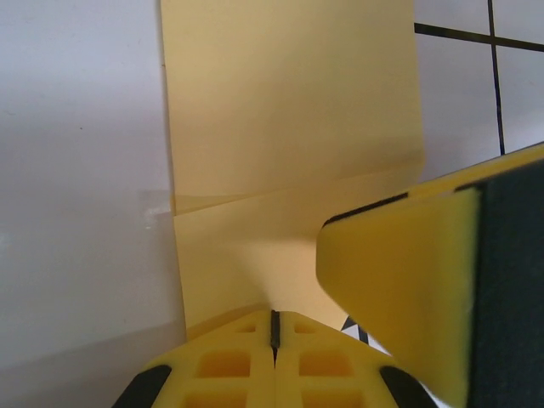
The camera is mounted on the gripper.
The yellow paper sheet seen at (289, 127) lies at roughly 0.10 m from the camera.
The offset in depth of the spot at (384, 58) relative to the spot at (274, 14) is 0.02 m.
The spot at (347, 220) is at a depth of 0.07 m.
Seen from the camera, the spot at (255, 46) lies at a depth of 0.09 m.
The spot at (210, 147) appears at a camera distance of 0.09 m.
The direct distance between the spot at (159, 216) and the yellow paper sheet seen at (289, 127) works out to 0.05 m.
Looking through the camera, the spot at (82, 83) is about 0.07 m away.
